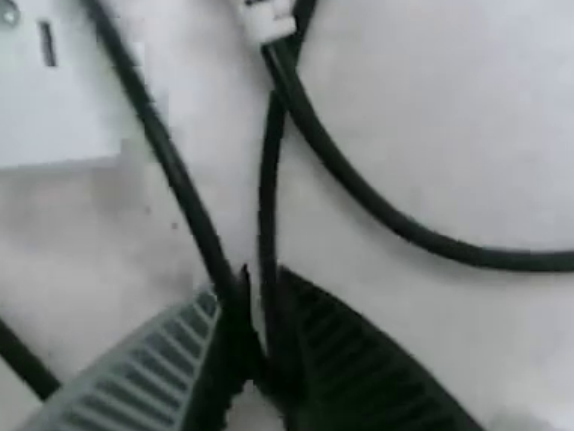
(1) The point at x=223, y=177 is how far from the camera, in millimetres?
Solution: Looks like 110 mm.
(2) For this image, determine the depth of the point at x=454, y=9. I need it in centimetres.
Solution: 9.8 cm.
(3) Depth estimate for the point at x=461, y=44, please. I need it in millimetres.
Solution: I'd estimate 100 mm.
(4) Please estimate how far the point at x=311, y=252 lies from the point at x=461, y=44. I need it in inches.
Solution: Roughly 1.6 in.
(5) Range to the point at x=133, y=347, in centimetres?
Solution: About 10.5 cm.
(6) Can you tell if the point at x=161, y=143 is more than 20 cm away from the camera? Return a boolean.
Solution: false
